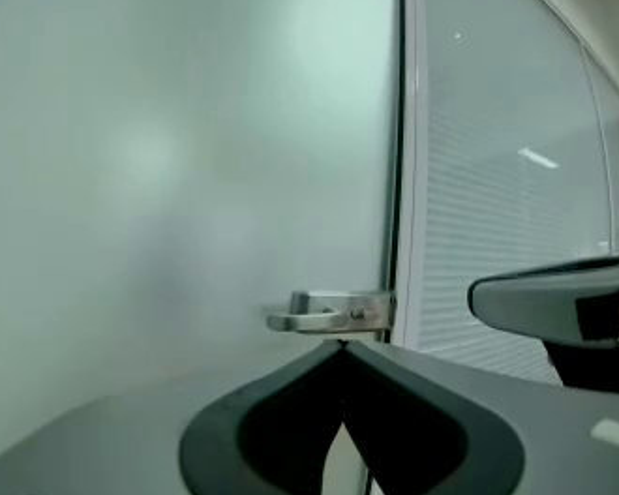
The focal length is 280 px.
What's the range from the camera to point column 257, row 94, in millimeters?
About 407 mm

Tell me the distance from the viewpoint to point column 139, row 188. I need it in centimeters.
About 36.5 cm

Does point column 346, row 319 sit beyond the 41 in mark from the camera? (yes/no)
No

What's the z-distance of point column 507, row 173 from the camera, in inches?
About 23.6 in

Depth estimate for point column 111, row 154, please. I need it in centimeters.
About 35.0 cm

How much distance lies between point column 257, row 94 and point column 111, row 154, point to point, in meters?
About 0.236 m

